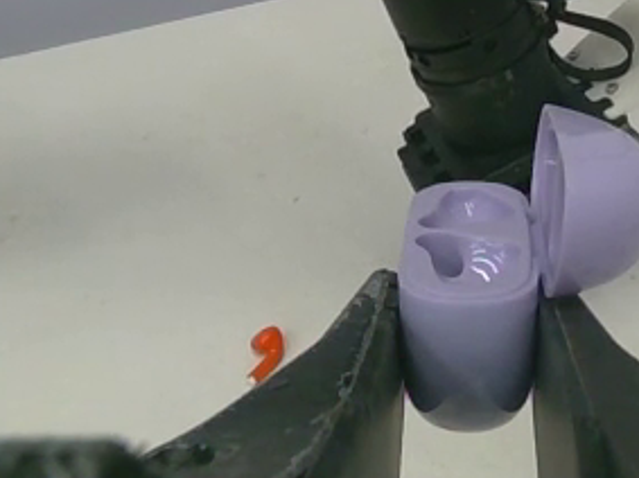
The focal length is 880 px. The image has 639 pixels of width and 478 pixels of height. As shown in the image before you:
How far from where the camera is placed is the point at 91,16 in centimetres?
82.5

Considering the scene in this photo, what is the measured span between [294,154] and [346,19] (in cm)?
21.6

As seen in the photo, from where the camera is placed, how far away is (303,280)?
1.606 ft

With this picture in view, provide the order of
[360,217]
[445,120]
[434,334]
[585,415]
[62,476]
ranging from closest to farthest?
[62,476] → [585,415] → [434,334] → [445,120] → [360,217]

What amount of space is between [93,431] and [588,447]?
369 millimetres

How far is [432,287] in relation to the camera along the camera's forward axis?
120 mm

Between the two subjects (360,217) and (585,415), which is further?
(360,217)

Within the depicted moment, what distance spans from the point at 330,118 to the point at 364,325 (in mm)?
517

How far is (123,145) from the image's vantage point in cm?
61.1

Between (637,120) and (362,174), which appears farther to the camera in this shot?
(637,120)

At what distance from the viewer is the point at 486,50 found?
333mm

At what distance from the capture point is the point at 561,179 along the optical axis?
119 mm

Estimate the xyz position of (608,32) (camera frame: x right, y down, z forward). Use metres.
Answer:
(0.131, -0.094, 0.381)

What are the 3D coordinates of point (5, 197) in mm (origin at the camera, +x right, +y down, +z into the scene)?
(-186, -26, 570)

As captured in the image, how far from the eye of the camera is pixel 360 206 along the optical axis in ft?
1.777

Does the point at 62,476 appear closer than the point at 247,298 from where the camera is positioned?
Yes

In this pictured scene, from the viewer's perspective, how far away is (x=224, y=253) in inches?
20.23

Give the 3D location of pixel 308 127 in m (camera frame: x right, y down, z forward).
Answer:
(-0.006, -0.078, 0.618)

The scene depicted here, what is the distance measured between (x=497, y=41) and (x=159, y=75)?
0.407 m

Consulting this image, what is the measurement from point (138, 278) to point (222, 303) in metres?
0.052

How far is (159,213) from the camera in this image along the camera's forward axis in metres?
0.548

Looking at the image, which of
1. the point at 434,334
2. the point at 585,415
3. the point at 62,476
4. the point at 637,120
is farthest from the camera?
the point at 637,120

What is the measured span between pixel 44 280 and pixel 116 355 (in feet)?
0.250
